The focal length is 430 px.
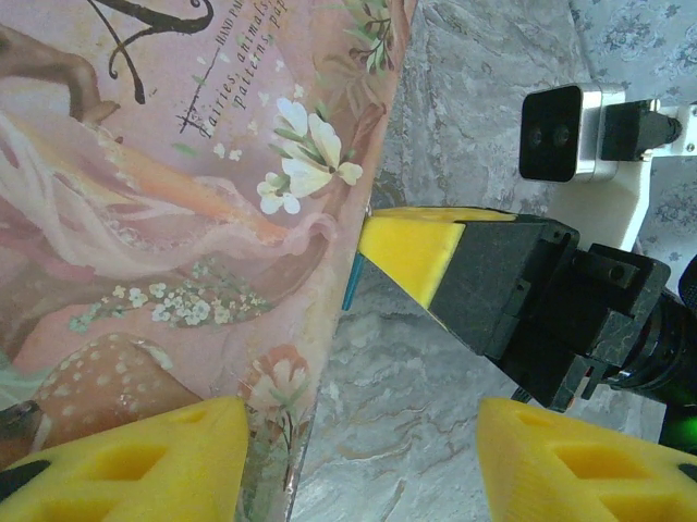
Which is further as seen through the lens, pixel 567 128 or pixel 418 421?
pixel 418 421

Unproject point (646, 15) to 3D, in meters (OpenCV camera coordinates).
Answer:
(0.352, -0.297, 0.509)

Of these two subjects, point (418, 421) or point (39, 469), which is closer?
point (39, 469)

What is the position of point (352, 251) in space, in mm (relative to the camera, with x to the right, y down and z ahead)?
(0, -3, 131)

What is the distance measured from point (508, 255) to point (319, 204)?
0.274 feet

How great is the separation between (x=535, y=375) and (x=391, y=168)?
0.153 m

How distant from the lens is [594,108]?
0.175m

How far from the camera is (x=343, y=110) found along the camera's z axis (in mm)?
128

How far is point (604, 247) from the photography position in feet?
0.570

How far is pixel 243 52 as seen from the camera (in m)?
0.107

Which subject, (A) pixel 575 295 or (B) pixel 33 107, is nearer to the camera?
(B) pixel 33 107

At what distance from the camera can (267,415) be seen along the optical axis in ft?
0.347

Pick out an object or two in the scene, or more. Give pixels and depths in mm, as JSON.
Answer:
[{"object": "pink box", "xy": [163, 218], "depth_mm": 93}]

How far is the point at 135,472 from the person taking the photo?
0.230 feet

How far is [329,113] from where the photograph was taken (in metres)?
0.124

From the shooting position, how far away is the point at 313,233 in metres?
0.118

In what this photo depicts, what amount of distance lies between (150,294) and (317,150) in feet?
0.195

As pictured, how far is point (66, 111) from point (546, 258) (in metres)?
0.168
